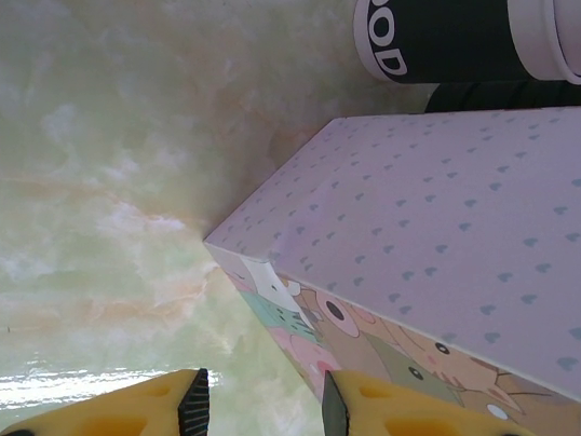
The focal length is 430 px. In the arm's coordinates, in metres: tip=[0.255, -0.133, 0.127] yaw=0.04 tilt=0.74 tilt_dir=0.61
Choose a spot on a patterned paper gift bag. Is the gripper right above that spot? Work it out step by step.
Patterned paper gift bag: at (433, 243)
Where the gripper would land: (107, 268)
Error right in the picture ≈ 0.071 m
Error up in the picture ≈ 0.020 m
Picture right, in the arm's axes = (cos(yaw), sin(yaw)) = (cos(0.04), sin(0.04)) = (0.999, 0.040)
Picture up, in the arm's axes = (-sin(yaw), cos(yaw)) = (-0.040, 0.999)
Move = error right × picture right + error up × picture up = 0.071 × (0.999, 0.040) + 0.020 × (-0.040, 0.999) = (0.070, 0.023) m
Goal = tip + move = (0.255, -0.133) + (0.070, 0.023) = (0.325, -0.110) m
Length of the move = √(0.070² + 0.023²) = 0.074 m
Lined up (within 0.02 m)? 0.074 ≥ 0.02, so no
